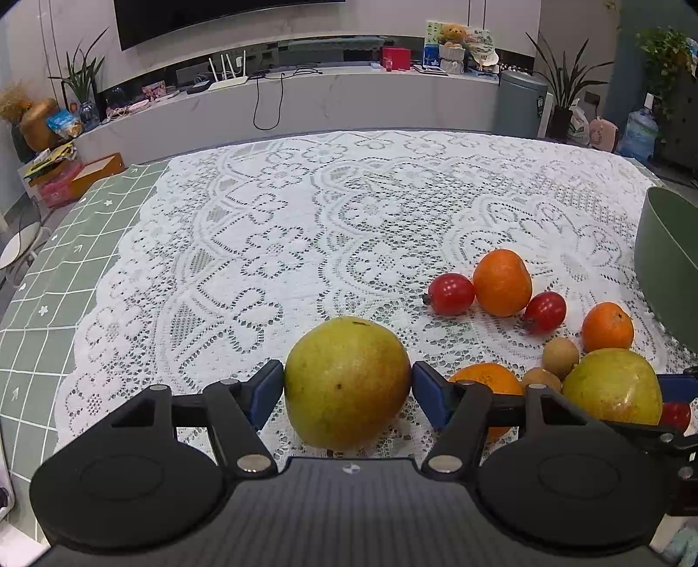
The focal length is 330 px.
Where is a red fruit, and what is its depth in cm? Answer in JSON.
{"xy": [449, 296], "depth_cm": 21.1}
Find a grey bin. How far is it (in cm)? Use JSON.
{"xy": [522, 93], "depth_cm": 119.8}
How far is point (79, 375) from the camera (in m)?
0.19
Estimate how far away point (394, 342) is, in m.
0.15
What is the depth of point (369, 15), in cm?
126.4
